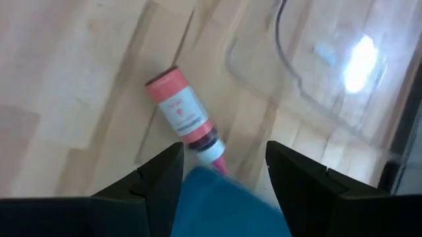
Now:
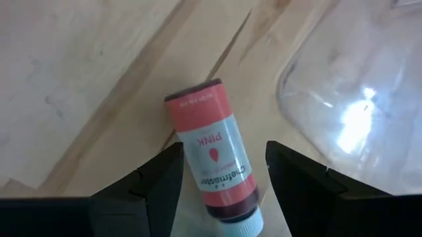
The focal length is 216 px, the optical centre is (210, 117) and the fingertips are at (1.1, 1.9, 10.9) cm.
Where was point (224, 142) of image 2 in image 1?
[184, 103]
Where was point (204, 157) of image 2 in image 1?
[174, 115]
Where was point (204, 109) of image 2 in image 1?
[167, 89]
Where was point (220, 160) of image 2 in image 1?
[184, 114]
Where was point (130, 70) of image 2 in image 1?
[120, 70]
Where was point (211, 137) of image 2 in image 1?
[176, 102]
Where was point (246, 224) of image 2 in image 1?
[211, 150]
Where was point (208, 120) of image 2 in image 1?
[170, 95]
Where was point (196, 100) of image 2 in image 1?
[163, 82]
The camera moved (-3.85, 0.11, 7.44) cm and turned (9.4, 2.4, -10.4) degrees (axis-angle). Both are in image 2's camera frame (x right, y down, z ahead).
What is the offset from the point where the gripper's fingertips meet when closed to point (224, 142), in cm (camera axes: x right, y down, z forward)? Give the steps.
Match in image 1: (184, 103)
Lens distortion: small
With the camera's turn undone = (184, 103) rotated by (-9.4, -2.4, 10.4) degrees = (175, 133)
Disparity in x = 175 − 224 = -49 px
Pixels from centre = 175 − 210 = -35 px
Depth = (focal length × move right − pixels from centre × move ahead) ÷ disparity = (216 × (-3.85) − (-35) × 7.44) ÷ (-49) = (-831.6 − (-260.4)) ÷ (-49) = -571.2 ÷ (-49) = 11.7 cm
Right of the camera = (x − centre x) × depth ÷ focal length = (224 − 210) × 11.7 ÷ 216 = 0.8 cm
Down from the camera = (y − centre y) × depth ÷ focal length = (142 − 117) × 11.7 ÷ 216 = 1.4 cm
Offset = (right, down, depth) − fingertips = (0.8, 1.4, 11.7) − (1.1, 1.9, 10.9) = (-0.3, -0.5, 0.8) cm
Between the fingers? maybe
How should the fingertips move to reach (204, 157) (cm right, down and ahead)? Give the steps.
Match in image 1: (174, 115)
Lens distortion: small
With the camera's turn undone = (174, 115) rotated by (-9.4, -2.4, 10.4) degrees = (162, 143)
Disparity in x = 162 − 204 = -42 px
Pixels from centre = 162 − 210 = -48 px
Depth = (focal length × move right − pixels from centre × move ahead) ÷ disparity = (216 × (-3.85) − (-48) × 7.44) ÷ (-42) = (-831.6 − (-357.12)) ÷ (-42) = -474.48 ÷ (-42) = 11.3 cm
Right of the camera = (x − centre x) × depth ÷ focal length = (204 − 210) × 11.3 ÷ 216 = -0.3 cm
Down from the camera = (y − centre y) × depth ÷ focal length = (157 − 117) × 11.3 ÷ 216 = 2.1 cm
Offset = (right, down, depth) − fingertips = (-0.3, 2.1, 11.3) − (1.1, 1.9, 10.9) = (-1.4, 0.2, 0.4) cm
Between the fingers? yes
